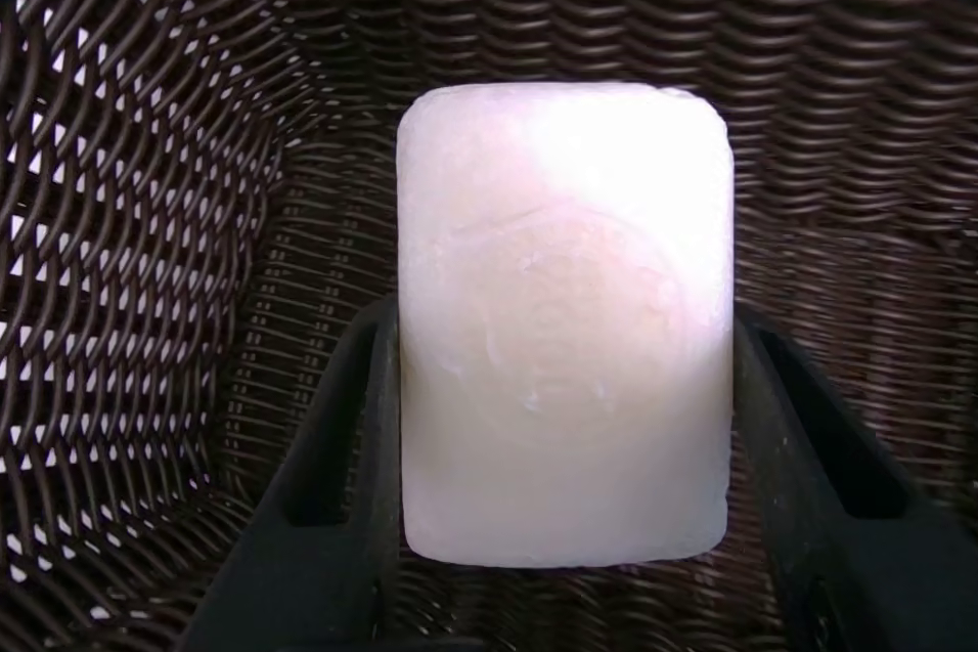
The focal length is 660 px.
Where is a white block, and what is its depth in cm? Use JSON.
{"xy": [568, 178], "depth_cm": 14.9}
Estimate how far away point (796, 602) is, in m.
0.116
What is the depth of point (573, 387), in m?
0.152
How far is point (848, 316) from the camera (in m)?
0.213
